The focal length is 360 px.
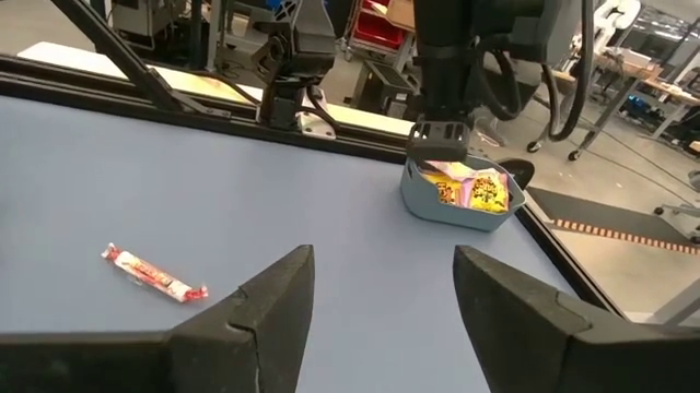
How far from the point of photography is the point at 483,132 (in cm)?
352.0

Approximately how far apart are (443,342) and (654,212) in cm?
397.3

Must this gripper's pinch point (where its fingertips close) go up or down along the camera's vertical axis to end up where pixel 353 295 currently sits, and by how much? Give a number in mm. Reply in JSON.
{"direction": "down", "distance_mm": 70}

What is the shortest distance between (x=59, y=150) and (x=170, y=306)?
0.23 metres

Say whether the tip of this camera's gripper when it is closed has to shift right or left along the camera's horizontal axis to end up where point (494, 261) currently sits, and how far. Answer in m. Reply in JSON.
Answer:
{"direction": "right", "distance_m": 0.028}

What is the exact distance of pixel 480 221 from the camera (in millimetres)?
458

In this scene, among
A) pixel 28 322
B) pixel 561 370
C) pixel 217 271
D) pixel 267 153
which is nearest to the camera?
pixel 561 370

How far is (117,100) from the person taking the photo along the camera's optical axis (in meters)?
0.43

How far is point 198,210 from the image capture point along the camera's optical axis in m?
0.35

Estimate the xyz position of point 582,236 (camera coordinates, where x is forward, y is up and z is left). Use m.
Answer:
(2.445, -0.269, -1.603)

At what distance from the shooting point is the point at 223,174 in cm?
40.3

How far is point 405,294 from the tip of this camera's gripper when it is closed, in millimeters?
248

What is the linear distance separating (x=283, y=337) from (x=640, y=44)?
5.70 m

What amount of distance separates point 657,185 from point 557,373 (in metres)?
4.92

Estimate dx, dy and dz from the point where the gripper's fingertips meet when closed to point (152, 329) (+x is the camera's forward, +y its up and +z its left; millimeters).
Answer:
(135, -73, 149)

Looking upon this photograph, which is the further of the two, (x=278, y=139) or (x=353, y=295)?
(x=278, y=139)

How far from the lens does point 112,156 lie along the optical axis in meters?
0.37

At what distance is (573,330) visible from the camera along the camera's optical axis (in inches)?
2.36

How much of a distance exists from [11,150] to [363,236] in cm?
35.6

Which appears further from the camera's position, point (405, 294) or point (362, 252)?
point (362, 252)

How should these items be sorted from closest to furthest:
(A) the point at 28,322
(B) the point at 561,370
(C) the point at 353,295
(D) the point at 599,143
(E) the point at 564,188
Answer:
1. (B) the point at 561,370
2. (A) the point at 28,322
3. (C) the point at 353,295
4. (E) the point at 564,188
5. (D) the point at 599,143

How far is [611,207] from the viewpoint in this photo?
2992 millimetres

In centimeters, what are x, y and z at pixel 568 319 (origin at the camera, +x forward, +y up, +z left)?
(6.4, -2.2, -3.9)

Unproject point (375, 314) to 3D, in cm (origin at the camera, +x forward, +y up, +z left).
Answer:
(31.1, -10.3, -2.1)

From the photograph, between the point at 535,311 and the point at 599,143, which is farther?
the point at 599,143

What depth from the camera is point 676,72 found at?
13.777 ft

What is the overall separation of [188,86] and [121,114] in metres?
0.13
